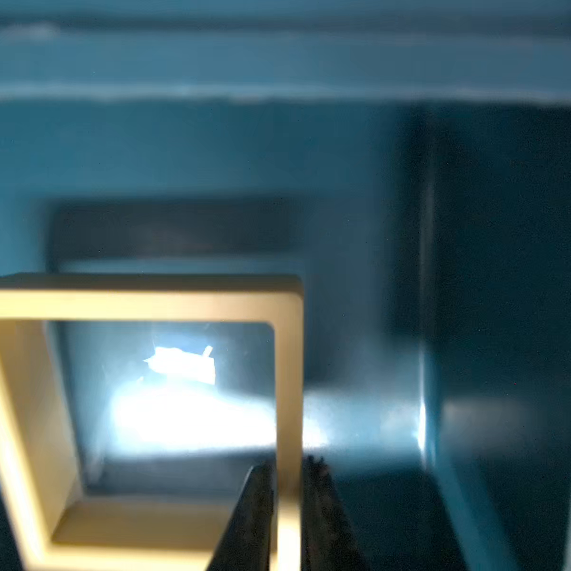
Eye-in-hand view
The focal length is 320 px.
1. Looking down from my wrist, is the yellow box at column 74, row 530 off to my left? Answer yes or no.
yes
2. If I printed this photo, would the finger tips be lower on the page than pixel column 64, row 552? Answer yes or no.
no
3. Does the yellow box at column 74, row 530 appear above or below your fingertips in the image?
below
